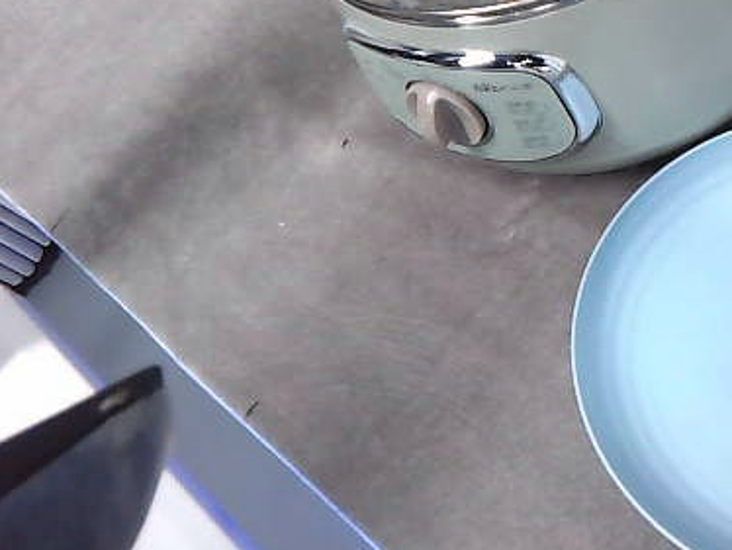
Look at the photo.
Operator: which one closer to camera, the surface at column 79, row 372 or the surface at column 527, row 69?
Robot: the surface at column 527, row 69
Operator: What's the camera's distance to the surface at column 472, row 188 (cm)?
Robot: about 46.4 cm
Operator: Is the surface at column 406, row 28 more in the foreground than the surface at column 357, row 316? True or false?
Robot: true
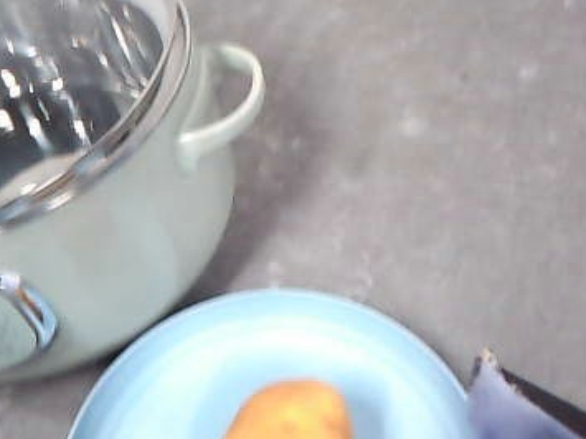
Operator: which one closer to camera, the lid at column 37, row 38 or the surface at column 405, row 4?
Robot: the lid at column 37, row 38
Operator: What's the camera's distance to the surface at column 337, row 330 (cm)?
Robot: about 40.3 cm
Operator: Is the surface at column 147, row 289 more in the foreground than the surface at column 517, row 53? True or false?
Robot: true
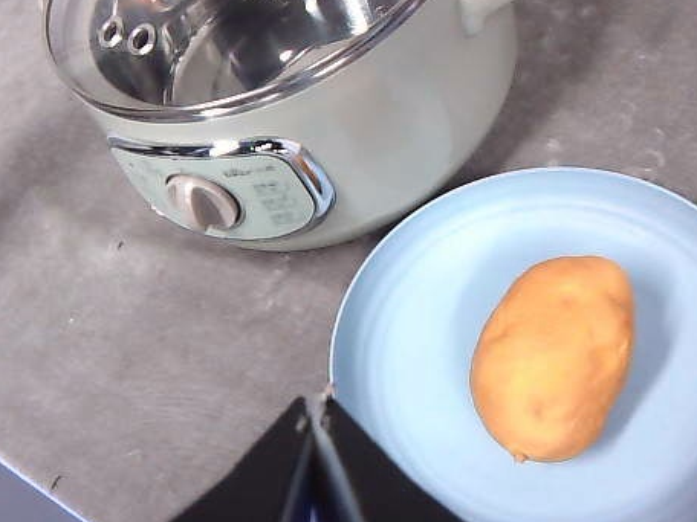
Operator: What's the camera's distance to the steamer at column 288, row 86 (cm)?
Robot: about 30.4 cm
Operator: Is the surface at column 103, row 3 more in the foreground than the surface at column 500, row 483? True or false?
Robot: false
